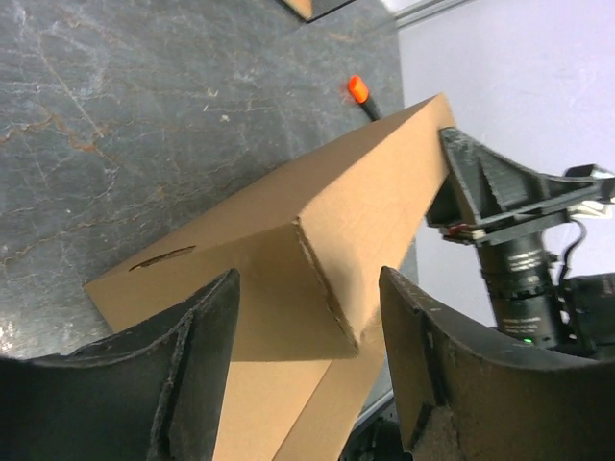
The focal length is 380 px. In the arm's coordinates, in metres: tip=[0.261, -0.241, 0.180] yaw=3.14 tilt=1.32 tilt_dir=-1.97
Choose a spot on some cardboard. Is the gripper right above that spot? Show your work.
Cardboard: pixel (308, 234)
Going straight down, the gripper lands at: (308, 278)
Error right in the image ≈ -0.014 m
Error up in the image ≈ 0.014 m
Image right, in the arm's axes = (cos(yaw), sin(yaw)) = (cos(3.14), sin(3.14)) = (-1.000, 0.002)
Image up, in the arm's axes = (-sin(yaw), cos(yaw)) = (-0.002, -1.000)
Move = error right × image right + error up × image up = -0.014 × (-1.000, 0.002) + 0.014 × (-0.002, -1.000) = (0.014, -0.014) m
Target = tip + move = (0.261, -0.241) + (0.014, -0.014) = (0.275, -0.255) m
Distance to move = √(0.014² + (-0.014)²) = 0.01980 m
Lined up (within 0.02 m)? 0.01980 < 0.02, so yes
